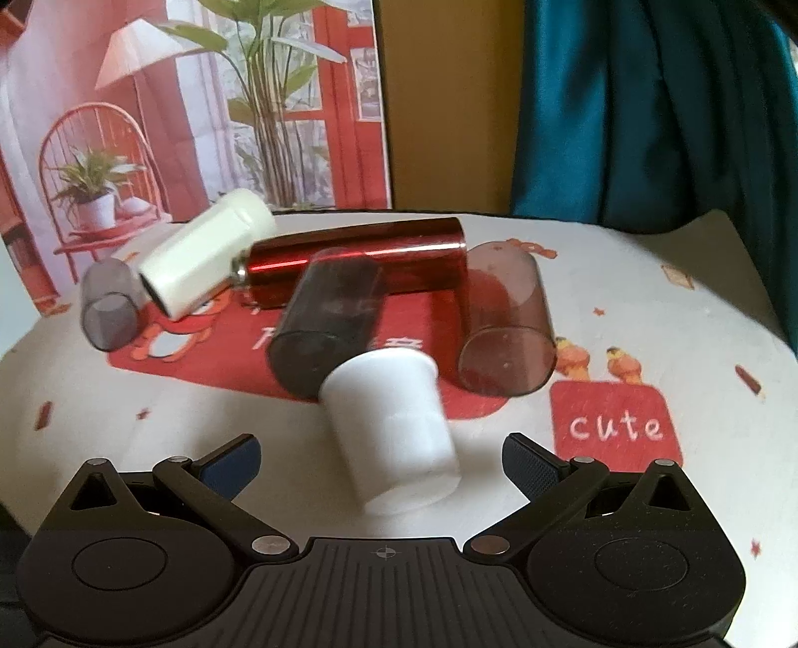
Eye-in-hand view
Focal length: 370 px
Suppose a leash fixed at the camera lets a toy go as far as the glossy red metal bottle located at (x=424, y=258) at most. Could the toy get to the brownish translucent tumbler located at (x=506, y=329)? -> yes
If the dark smoky tumbler located at (x=327, y=324) were pushed toward the left edge of the photo, would it get horizontally farther from the brownish translucent tumbler located at (x=506, y=329)? -> yes
